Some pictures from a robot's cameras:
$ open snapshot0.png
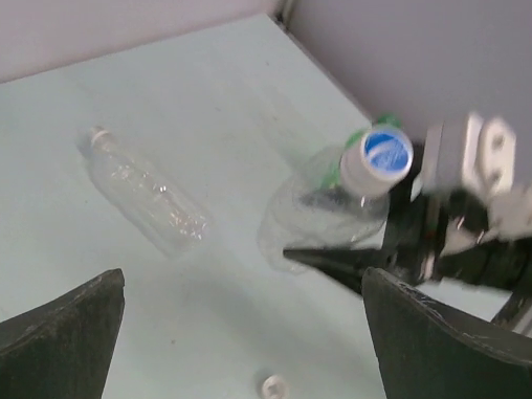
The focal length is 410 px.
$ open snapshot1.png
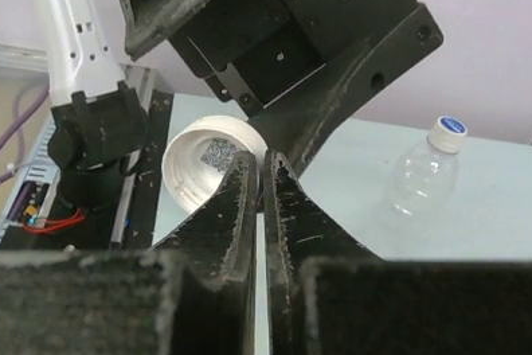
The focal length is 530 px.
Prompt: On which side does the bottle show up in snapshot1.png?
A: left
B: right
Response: B: right

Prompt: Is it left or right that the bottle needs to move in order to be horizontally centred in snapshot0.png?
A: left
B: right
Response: B: right

